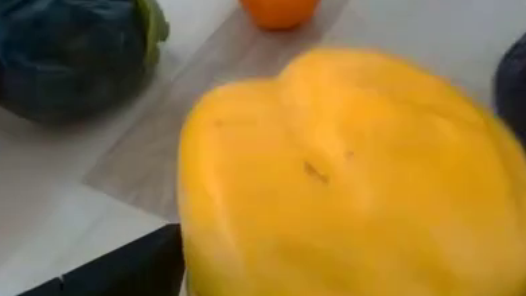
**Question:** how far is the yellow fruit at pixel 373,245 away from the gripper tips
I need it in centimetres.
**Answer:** I'd put it at 4.6 centimetres.

